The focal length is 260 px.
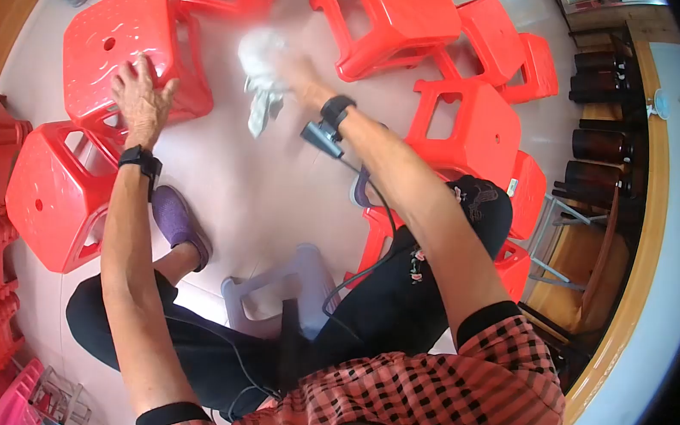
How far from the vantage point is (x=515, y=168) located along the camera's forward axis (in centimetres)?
70.6

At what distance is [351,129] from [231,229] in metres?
0.509

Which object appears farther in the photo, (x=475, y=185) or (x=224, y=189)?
(x=224, y=189)

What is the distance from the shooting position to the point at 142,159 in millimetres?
268

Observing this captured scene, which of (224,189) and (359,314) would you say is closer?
(359,314)

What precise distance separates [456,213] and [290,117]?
21.60 inches

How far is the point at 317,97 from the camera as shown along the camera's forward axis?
13.96 inches

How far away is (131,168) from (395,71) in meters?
0.787

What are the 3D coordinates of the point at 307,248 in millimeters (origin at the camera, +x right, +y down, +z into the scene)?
(-93, 104, 747)

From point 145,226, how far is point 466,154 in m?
0.658

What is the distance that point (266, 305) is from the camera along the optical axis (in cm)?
74.5

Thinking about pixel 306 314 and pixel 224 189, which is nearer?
pixel 306 314

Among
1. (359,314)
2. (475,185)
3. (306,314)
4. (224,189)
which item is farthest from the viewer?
(224,189)

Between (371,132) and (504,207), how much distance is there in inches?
9.53

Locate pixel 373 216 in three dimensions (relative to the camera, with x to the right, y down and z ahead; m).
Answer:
(0.098, 0.013, 0.770)

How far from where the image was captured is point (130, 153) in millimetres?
251

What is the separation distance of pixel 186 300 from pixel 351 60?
3.606ft

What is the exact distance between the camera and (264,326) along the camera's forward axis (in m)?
0.520

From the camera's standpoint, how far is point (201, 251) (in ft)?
2.015

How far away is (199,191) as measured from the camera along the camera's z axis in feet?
2.090

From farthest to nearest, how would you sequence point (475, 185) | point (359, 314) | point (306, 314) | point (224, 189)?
point (224, 189) → point (306, 314) → point (359, 314) → point (475, 185)

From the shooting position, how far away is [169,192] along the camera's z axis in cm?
60.3

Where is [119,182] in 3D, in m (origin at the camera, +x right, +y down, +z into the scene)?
(-0.269, -0.029, 0.237)
